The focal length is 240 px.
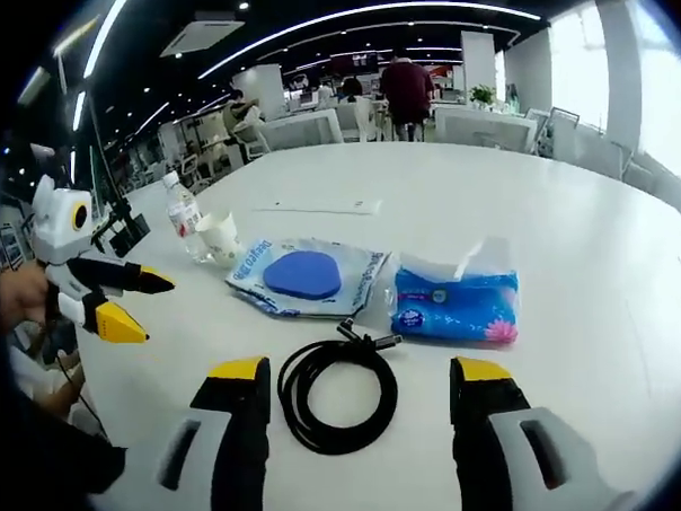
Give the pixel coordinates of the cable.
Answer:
[339,390]

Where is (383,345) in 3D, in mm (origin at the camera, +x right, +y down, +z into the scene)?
(42, 89, 221)

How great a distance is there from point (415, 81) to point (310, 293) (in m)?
2.470

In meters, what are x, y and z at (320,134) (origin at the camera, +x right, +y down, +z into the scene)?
(-0.101, -0.583, 1.051)

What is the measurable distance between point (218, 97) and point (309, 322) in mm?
5640

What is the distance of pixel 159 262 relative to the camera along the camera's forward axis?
0.470 m

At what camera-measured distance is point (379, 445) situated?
6.11 inches

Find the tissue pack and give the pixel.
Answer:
[458,308]

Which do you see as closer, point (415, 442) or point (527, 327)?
point (415, 442)

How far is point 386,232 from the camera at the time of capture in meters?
0.391

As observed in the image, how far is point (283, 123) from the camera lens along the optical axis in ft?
3.437

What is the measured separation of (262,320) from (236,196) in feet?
1.754

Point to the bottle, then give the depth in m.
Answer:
[183, 217], 0.355 m

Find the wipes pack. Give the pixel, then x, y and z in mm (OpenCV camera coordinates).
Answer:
(309, 278), at (-41, 30, 317)

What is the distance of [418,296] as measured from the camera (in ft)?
0.777

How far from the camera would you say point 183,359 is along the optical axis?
9.86 inches

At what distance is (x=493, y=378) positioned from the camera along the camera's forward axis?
0.217ft

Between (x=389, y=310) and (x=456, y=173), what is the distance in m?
0.489

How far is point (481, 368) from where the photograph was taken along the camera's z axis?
7.5 centimetres

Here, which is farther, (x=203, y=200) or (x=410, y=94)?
(x=410, y=94)
